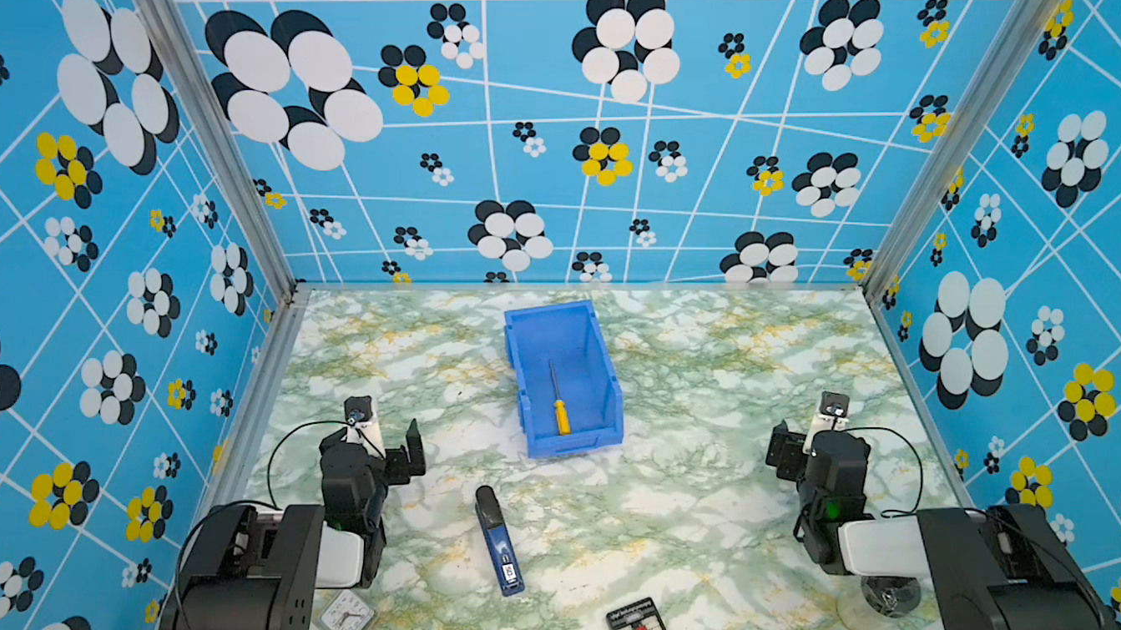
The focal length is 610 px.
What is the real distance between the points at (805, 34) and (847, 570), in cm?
73.2
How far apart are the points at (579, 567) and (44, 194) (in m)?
0.800
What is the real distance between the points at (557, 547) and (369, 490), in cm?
29.8
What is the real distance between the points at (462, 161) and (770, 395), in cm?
67.1
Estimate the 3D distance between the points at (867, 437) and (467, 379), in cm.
67.8
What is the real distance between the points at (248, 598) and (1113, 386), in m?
0.977
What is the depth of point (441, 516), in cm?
92.8
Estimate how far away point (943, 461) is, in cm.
102.9
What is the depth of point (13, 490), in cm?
64.0
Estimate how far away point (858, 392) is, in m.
1.068
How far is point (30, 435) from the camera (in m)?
0.663
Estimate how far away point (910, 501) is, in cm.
94.1
